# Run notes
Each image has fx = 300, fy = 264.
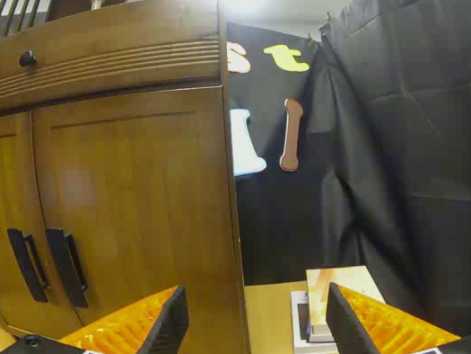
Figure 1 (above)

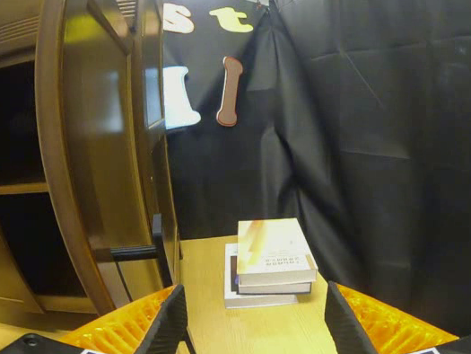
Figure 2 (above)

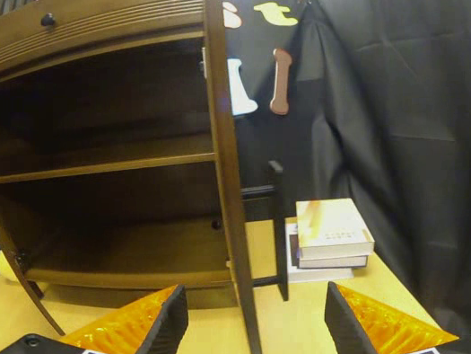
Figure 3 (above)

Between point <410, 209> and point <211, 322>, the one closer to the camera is point <211, 322>.
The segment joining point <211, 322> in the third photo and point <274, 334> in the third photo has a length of 0.130 m.
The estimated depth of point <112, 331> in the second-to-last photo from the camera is 0.093 m.
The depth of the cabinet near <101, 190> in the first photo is 0.345 m.
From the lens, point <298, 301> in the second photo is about 0.566 m away.
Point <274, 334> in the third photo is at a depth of 0.467 m.
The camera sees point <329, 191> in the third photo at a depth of 1.234 m.
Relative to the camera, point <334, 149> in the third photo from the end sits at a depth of 1.237 m.
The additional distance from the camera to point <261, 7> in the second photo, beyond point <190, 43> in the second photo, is 0.223 m.
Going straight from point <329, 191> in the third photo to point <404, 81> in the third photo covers 0.647 m.
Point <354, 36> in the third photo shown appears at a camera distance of 0.972 m.
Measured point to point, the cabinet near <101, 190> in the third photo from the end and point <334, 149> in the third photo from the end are 1.101 m apart.
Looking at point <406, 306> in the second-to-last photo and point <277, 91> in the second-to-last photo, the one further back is point <277, 91> in the second-to-last photo.
